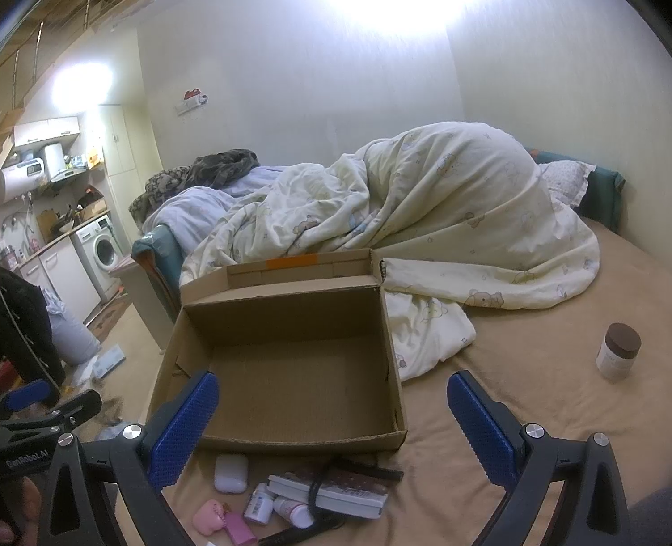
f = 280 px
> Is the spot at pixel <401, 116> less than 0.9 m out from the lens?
no
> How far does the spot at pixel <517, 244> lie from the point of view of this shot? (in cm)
~45.5 cm
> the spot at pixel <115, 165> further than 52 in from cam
yes
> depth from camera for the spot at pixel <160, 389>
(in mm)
~263 mm
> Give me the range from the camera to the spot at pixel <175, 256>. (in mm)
~624 mm
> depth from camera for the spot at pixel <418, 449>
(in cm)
~25.7 cm
